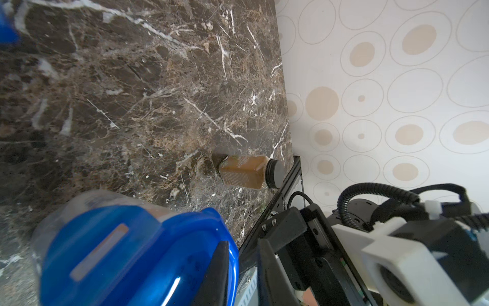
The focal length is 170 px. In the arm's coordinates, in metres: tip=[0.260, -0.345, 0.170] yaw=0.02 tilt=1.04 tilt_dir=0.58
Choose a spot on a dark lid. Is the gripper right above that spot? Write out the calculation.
Dark lid: at (274, 171)
Going straight down, the gripper lands at: (121, 204)
Error right in the picture: about 0.154 m
Error up in the picture: about 0.026 m
Picture right, in the arm's axes = (cos(yaw), sin(yaw)) = (cos(0.02), sin(0.02)) = (1.000, 0.020)
Picture up, in the arm's axes = (-sin(yaw), cos(yaw)) = (-0.020, 1.000)
Move = error right * picture right + error up * picture up = 0.154 * (1.000, 0.020) + 0.026 * (-0.020, 1.000) = (0.153, 0.029) m
New position = tip + move = (0.260, -0.345) + (0.153, 0.029) = (0.413, -0.316) m
Length of the move = sqrt(0.153^2 + 0.029^2) = 0.156 m
Lined up (within 0.02 m)? 0.156 >= 0.02, so no
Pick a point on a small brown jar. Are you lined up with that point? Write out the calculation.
Small brown jar: at (248, 171)
Going straight down, the gripper lands at: (121, 204)
Error right in the picture: about 0.149 m
Error up in the picture: about 0.024 m
Picture right, in the arm's axes = (cos(yaw), sin(yaw)) = (cos(0.02), sin(0.02)) = (1.000, 0.020)
Picture up, in the arm's axes = (-sin(yaw), cos(yaw)) = (-0.020, 1.000)
Move = error right * picture right + error up * picture up = 0.149 * (1.000, 0.020) + 0.024 * (-0.020, 1.000) = (0.149, 0.027) m
New position = tip + move = (0.260, -0.345) + (0.149, 0.027) = (0.409, -0.318) m
Length of the move = sqrt(0.149^2 + 0.027^2) = 0.151 m
Lined up (within 0.02 m)? 0.151 >= 0.02, so no
